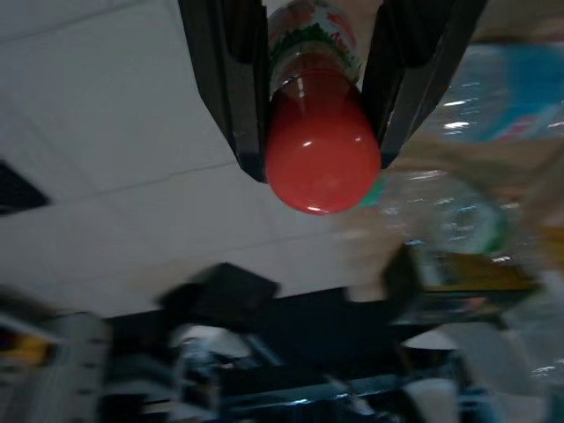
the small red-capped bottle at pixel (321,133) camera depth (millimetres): 72
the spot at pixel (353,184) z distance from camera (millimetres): 78
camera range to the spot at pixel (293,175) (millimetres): 77
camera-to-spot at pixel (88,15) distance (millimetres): 837
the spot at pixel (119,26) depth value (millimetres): 846
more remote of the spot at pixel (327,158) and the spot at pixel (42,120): spot at pixel (42,120)
